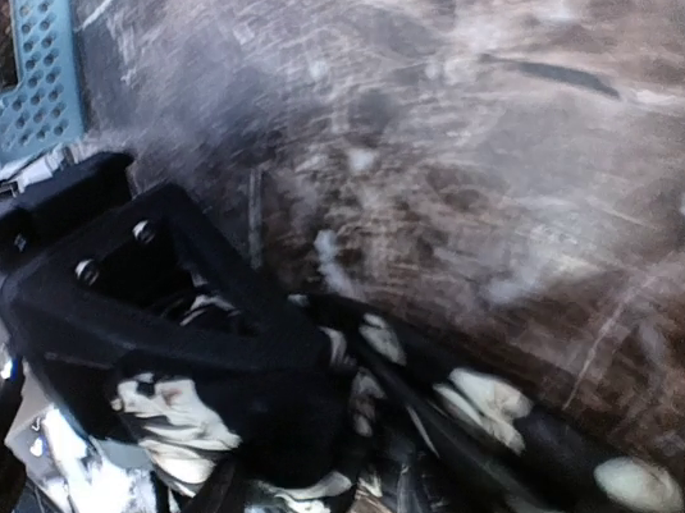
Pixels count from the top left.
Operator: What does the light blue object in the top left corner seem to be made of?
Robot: Probably plastic
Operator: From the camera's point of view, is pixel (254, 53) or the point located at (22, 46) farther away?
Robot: the point located at (22, 46)
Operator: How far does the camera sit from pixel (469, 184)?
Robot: 6.6cm
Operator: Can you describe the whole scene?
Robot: A black mechanical gripper with whitish patches reaches in from the lower left over a brown surface marked with pale streaks and glare. Part of a light blue object with rows of small round dots is visible in the top left corner. The image is somewhat blurry.
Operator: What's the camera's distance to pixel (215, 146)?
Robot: 13.0cm
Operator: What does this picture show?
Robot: It shows a black gripper with pale patches on it, held over a brown, streaky surface.
